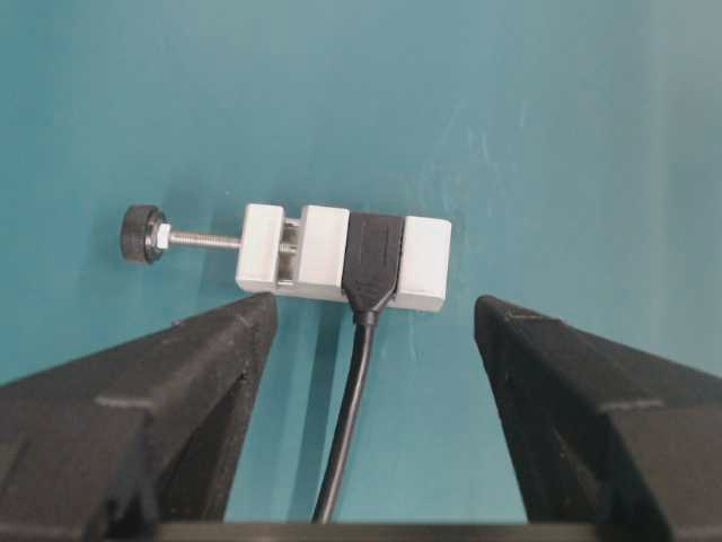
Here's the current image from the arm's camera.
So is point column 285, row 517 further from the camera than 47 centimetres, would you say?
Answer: no
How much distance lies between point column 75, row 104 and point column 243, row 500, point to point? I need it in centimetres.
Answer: ~15 centimetres
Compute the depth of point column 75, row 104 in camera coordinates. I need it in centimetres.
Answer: ~26 centimetres
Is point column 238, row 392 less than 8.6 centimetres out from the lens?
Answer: no
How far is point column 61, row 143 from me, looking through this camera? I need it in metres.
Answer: ~0.26 metres
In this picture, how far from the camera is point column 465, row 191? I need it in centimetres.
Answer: ~26 centimetres
